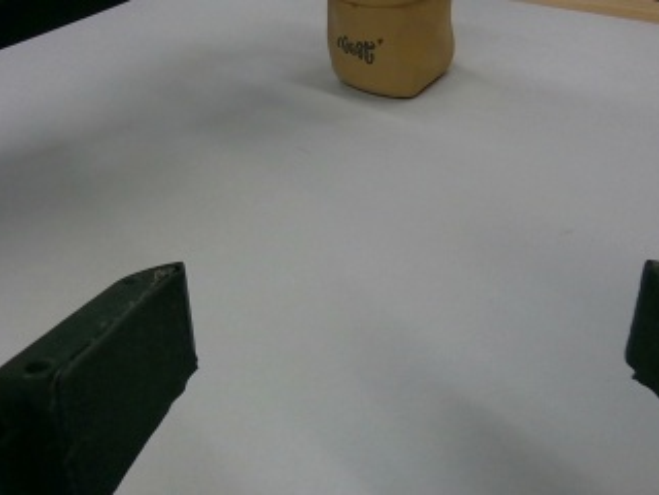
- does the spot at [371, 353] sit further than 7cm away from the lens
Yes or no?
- Yes
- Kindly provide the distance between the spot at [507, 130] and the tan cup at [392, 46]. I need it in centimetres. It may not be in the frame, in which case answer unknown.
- About 8.5cm apart.
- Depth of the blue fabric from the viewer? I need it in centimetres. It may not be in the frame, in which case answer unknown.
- unknown
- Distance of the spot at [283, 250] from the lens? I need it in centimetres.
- 21.4cm, roughly.
